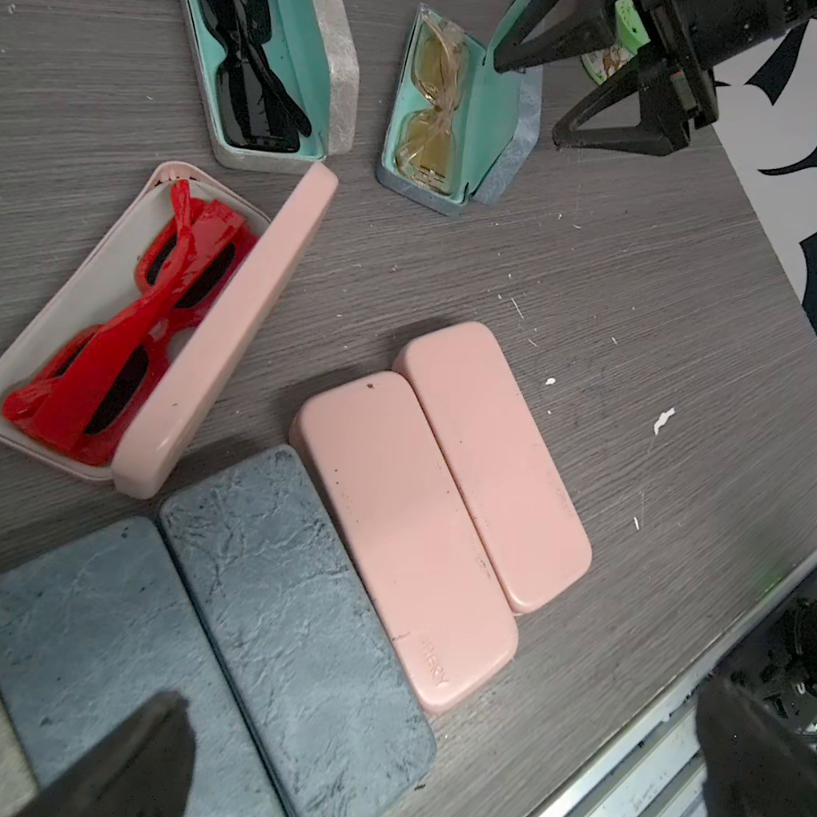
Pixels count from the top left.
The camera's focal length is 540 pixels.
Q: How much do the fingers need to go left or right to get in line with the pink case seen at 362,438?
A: 39 mm left
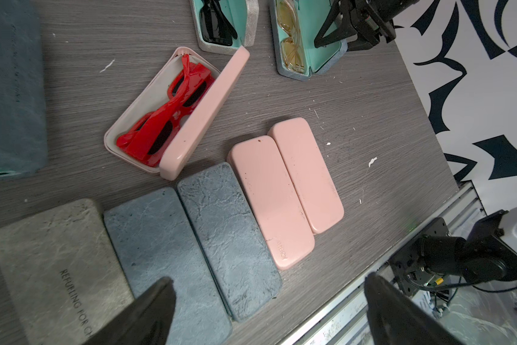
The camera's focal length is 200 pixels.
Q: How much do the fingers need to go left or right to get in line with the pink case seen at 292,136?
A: 40 mm right
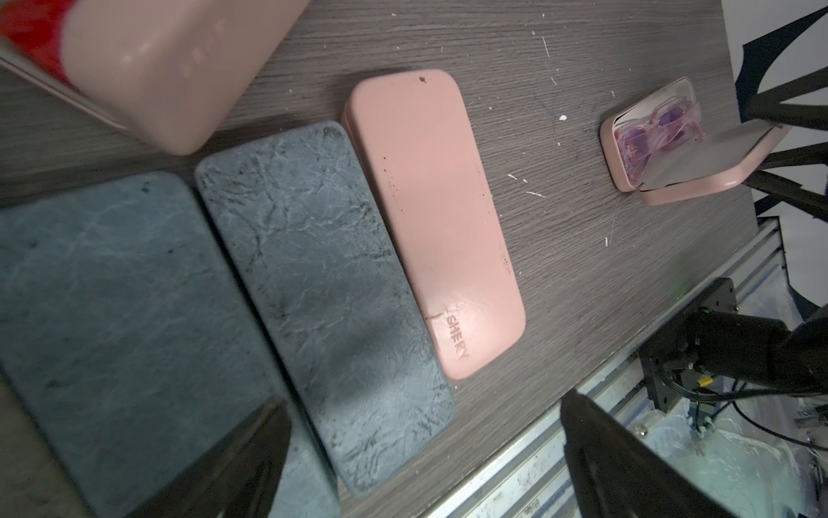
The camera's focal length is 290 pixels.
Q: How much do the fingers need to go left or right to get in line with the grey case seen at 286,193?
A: 57 mm left
